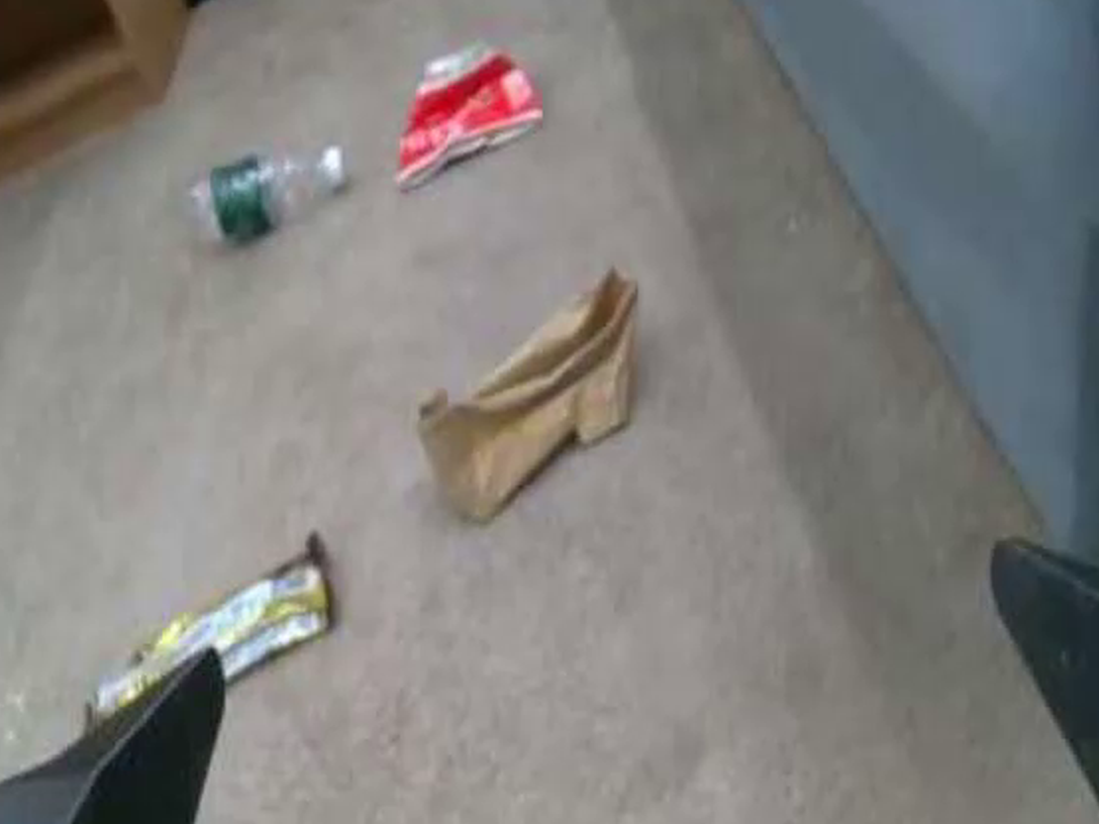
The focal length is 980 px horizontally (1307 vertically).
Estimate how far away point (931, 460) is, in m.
0.60
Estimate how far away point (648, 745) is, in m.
0.55
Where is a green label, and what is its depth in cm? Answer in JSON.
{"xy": [236, 185], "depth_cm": 106.2}
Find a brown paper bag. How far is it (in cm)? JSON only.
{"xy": [559, 393], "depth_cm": 70.5}
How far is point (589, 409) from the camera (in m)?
0.71
